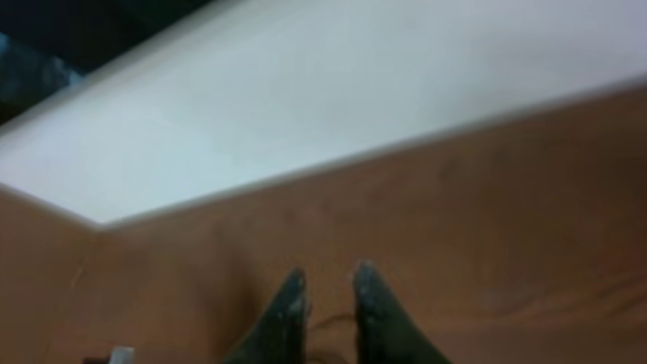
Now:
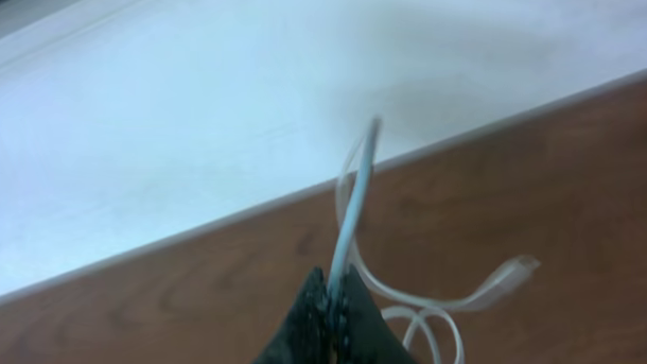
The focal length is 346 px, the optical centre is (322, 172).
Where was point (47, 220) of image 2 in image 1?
[266, 138]
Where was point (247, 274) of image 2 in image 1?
[396, 198]
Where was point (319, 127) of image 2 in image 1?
[476, 75]
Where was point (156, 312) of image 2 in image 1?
[321, 222]
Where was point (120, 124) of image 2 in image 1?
[340, 62]
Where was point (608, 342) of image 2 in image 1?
out of view
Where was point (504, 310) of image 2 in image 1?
[636, 233]
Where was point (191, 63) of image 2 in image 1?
[400, 17]
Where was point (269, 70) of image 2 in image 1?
[451, 24]
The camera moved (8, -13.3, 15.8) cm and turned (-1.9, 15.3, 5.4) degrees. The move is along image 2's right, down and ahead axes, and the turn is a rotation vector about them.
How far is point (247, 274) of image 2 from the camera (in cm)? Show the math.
Same point in image 1: (396, 198)
Lens distortion: small
Without the rotation = (396, 198) rotated by (1.9, -15.3, -5.4) degrees = (304, 183)
Shift in y = 183 - 274 = -91 px
Pixels from centre = 183 - 172 = 11 px
Depth = (focal length * move down - pixels from centre * move ahead) / shift = (346 * (-13.3) - 11 * 15.8) / (-91) = (-4601.8 - 173.8) / (-91) = -4775.6 / (-91) = 52.5 cm
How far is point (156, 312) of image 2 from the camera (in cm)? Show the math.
Same point in image 1: (321, 222)
Lens distortion: small
Without the rotation = (321, 222) rotated by (1.9, -15.3, -5.4) degrees = (231, 216)
Shift in y = 216 - 312 = -96 px
Pixels from centre = 216 - 172 = 44 px
Depth = (focal length * move down - pixels from centre * move ahead) / shift = (346 * (-13.3) - 44 * 15.8) / (-96) = (-4601.8 - 695.2) / (-96) = -5297 / (-96) = 55.2 cm
